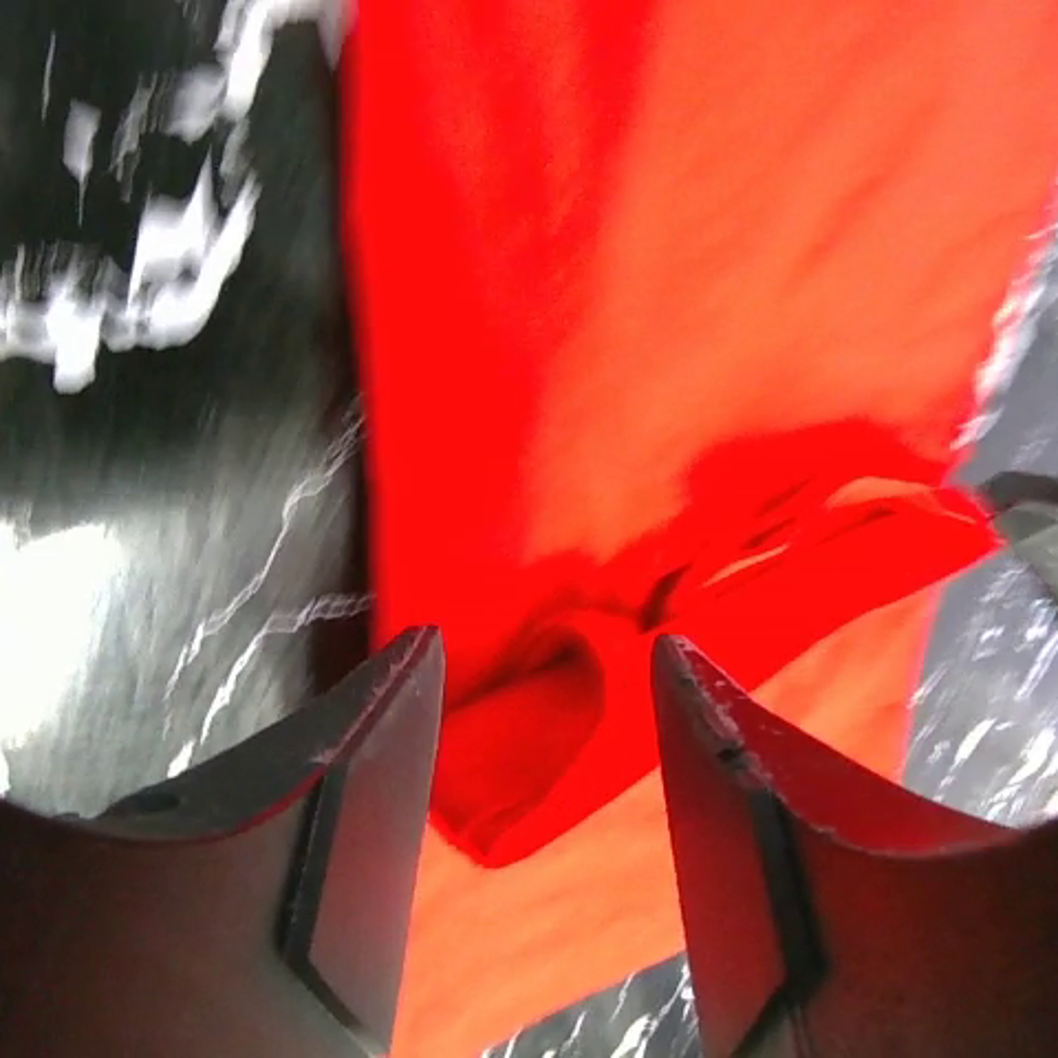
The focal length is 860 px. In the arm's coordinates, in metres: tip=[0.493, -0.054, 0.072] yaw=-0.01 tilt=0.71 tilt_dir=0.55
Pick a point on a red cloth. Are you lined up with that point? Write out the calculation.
Red cloth: at (688, 252)
Spot straight below the gripper: (404, 527)
Gap right in the picture: about 0.079 m
Gap up in the picture: about 0.050 m
Picture right, in the arm's axes = (cos(yaw), sin(yaw)) = (cos(-0.01), sin(-0.01)) = (1.000, -0.010)
Picture up, in the arm's axes = (-sin(yaw), cos(yaw)) = (0.010, 1.000)
Move = gap right * picture right + gap up * picture up = 0.079 * (1.000, -0.010) + 0.050 * (0.010, 1.000) = (0.080, 0.049) m
Target = tip + move = (0.493, -0.054) + (0.080, 0.049) = (0.573, -0.005) m
Length of the move = sqrt(0.080^2 + 0.049^2) = 0.094 m
Lined up (within 0.02 m)? 0.094 >= 0.02, so no
